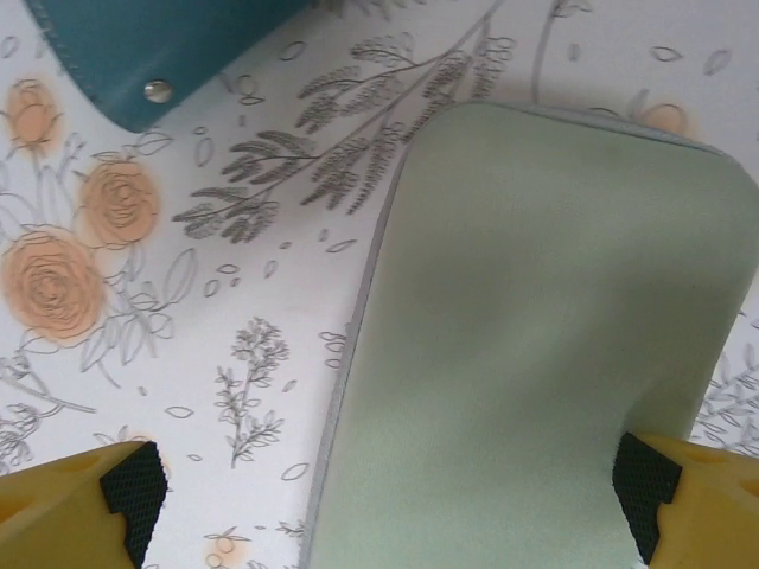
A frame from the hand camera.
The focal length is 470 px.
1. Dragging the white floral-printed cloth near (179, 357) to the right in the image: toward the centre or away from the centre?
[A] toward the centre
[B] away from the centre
[A] toward the centre
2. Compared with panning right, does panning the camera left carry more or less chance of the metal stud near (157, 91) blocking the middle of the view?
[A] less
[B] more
[B] more
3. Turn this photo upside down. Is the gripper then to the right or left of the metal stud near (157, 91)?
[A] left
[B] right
[A] left
